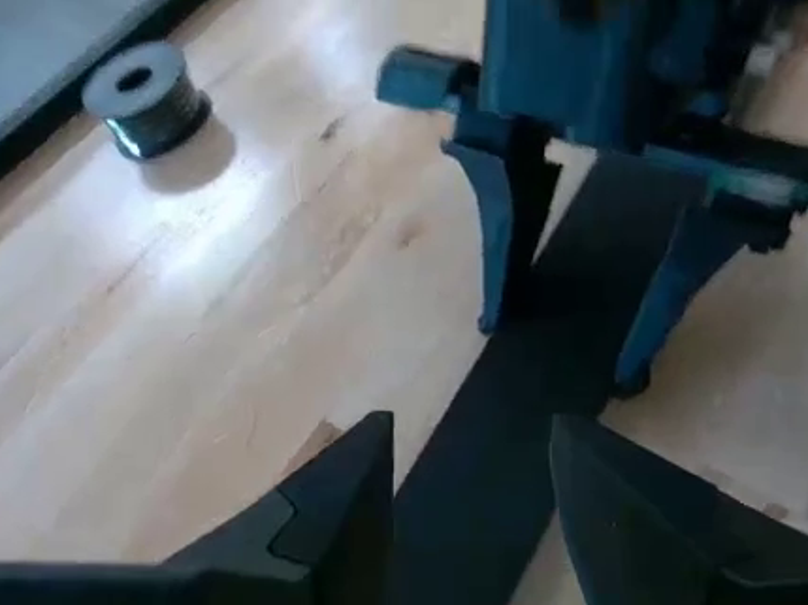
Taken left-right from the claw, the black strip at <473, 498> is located one centimetre right.
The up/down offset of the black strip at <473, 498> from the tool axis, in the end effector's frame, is seven centimetres down.
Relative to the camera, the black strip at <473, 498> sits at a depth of twenty-two centimetres.
